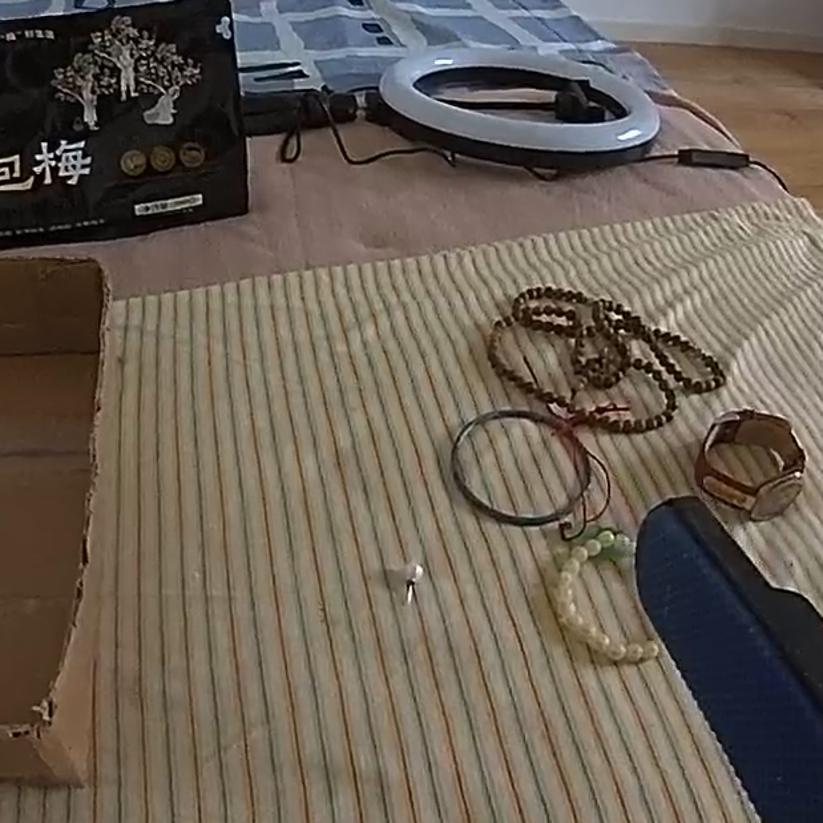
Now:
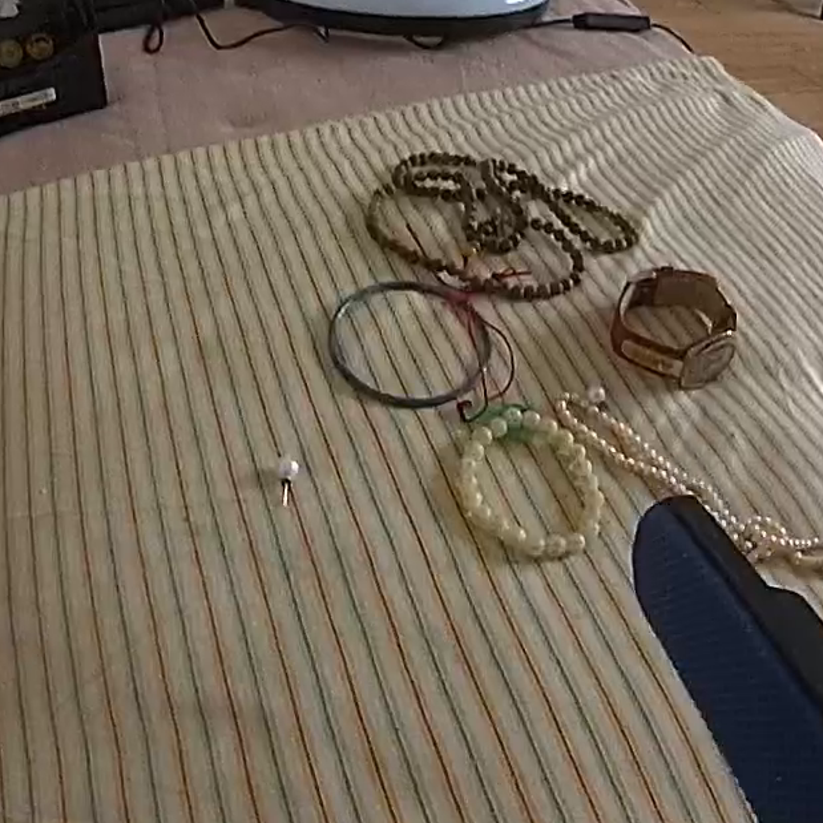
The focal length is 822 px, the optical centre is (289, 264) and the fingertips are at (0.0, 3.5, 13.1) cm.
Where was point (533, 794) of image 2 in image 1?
out of view
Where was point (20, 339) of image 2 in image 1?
[174, 433]
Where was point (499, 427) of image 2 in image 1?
[593, 547]
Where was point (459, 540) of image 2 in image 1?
[553, 642]
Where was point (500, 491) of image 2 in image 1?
[591, 603]
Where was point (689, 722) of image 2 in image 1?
[730, 807]
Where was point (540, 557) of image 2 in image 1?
[620, 661]
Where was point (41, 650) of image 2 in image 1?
[190, 712]
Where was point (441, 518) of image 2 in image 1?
[540, 623]
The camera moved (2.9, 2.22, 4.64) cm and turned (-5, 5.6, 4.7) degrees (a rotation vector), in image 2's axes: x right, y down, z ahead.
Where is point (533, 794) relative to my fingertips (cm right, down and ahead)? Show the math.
Match in image 1: out of view, so can't triangulate
Estimated depth ≈ 19.8 cm
Right of the camera ≈ 7.2 cm
Down from the camera ≈ 15.7 cm
From the fingertips = (right, down, depth) − fingertips = (7.2, 15.7, 19.8) − (0.0, 3.5, 13.1) = (7.2, 12.2, 6.7) cm
Is that point where the fingertips would close? no
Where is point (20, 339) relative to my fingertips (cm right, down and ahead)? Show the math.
Match in image 1: (174, 433)
Lens distortion: too large to triangulate
Estimated depth ≈ 34.9 cm
Right of the camera ≈ -11.9 cm
Down from the camera ≈ 3.3 cm
From the fingertips = (right, down, depth) − fingertips = (-11.9, 3.3, 34.9) − (0.0, 3.5, 13.1) = (-11.9, -0.2, 21.8) cm
Is that point where the fingertips would close? no
